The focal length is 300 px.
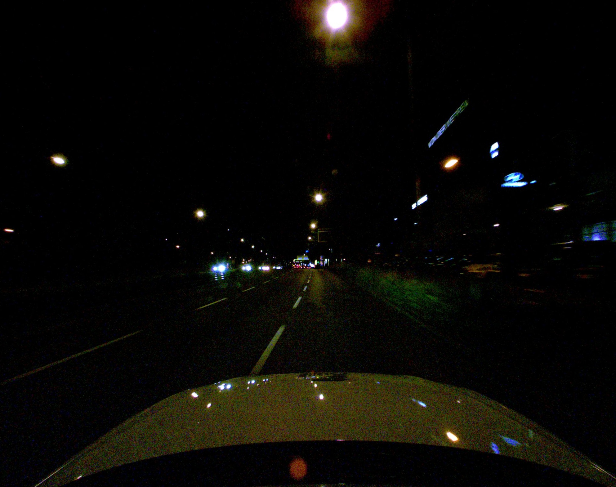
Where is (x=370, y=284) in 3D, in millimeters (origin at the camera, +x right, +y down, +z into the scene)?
(3572, 2310, 16952)

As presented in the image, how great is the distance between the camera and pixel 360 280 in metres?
19.6

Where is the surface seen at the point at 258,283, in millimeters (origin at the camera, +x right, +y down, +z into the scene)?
(-3475, 2773, 21247)

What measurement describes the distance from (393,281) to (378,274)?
532 cm

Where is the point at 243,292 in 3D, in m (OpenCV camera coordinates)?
(-3.28, 2.45, 15.29)

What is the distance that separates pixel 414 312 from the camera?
24.9ft

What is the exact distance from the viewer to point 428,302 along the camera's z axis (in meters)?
7.71

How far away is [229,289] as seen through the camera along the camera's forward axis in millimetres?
16745

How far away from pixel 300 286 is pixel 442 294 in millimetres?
11421

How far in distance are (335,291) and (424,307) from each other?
25.4 feet

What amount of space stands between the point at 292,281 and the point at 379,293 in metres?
10.3

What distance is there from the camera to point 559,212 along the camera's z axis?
74.3 feet

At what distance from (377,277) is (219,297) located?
30.0ft

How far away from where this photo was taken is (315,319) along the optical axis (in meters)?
7.75

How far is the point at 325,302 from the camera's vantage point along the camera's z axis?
430 inches

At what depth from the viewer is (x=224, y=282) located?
72.3 feet

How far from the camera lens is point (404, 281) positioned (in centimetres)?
1077
